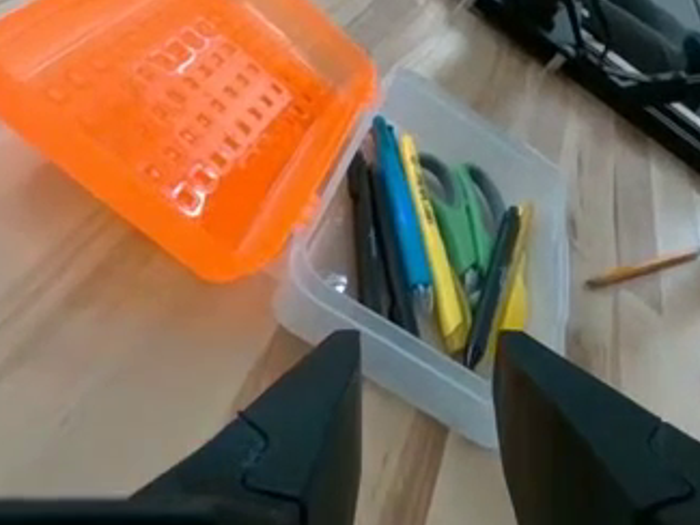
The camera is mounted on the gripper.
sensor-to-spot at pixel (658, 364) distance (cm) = 43.4
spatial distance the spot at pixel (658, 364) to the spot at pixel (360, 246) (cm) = 22.0
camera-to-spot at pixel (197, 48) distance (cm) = 38.3
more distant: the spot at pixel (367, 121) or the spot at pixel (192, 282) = spot at pixel (367, 121)
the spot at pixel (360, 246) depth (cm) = 34.8
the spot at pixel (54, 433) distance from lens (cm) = 22.4
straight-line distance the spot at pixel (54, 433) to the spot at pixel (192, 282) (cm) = 8.5
